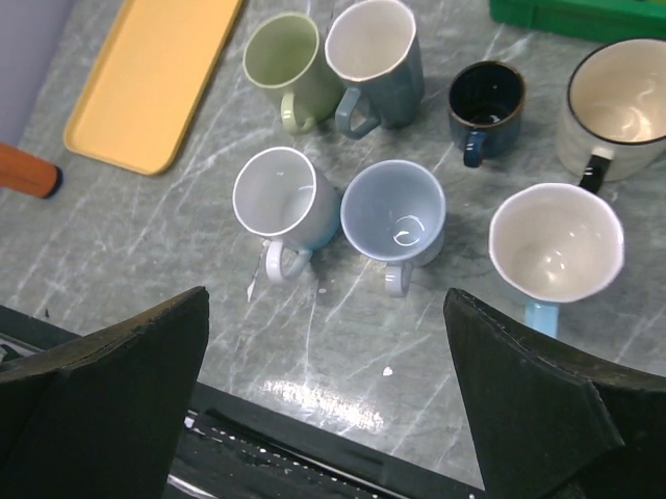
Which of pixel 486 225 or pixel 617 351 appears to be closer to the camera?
pixel 617 351

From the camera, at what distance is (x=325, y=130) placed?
48.1 centimetres

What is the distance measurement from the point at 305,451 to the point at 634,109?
446 mm

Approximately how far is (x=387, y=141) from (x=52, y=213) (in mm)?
509

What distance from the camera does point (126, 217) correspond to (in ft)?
1.815

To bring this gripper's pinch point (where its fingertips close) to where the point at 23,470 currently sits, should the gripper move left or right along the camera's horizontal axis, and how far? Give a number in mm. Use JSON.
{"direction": "left", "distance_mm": 47}

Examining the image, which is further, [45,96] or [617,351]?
[45,96]

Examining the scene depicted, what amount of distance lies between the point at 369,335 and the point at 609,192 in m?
0.259

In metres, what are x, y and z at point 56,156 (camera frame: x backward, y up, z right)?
(-0.629, 0.142, -0.442)

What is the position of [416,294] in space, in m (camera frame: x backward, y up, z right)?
(-0.404, -0.047, 0.075)

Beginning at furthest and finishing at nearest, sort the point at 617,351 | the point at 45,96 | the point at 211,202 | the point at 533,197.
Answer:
the point at 45,96 → the point at 211,202 → the point at 617,351 → the point at 533,197

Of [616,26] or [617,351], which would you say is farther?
[616,26]

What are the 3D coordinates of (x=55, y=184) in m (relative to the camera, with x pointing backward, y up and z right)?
(-0.610, 0.095, -0.429)

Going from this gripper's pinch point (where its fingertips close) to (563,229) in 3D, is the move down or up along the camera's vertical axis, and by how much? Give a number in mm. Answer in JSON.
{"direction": "up", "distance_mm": 33}

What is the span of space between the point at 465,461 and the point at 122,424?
0.344 meters

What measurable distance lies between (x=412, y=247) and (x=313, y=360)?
0.505 feet

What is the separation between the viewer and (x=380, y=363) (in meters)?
0.401

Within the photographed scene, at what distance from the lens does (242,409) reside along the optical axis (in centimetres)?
44.1

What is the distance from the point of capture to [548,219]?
32.0cm

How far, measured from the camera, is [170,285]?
504 millimetres

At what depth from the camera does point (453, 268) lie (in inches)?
15.67

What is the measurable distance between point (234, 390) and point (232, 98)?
0.366m

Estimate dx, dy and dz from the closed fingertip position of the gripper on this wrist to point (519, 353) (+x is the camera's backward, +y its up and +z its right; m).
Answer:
(0.063, -0.004, 0.043)

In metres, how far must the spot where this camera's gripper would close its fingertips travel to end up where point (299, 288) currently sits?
0.301

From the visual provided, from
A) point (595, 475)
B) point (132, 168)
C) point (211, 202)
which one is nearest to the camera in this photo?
point (595, 475)

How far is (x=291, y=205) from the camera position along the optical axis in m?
0.468

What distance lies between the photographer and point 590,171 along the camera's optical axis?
30.7cm
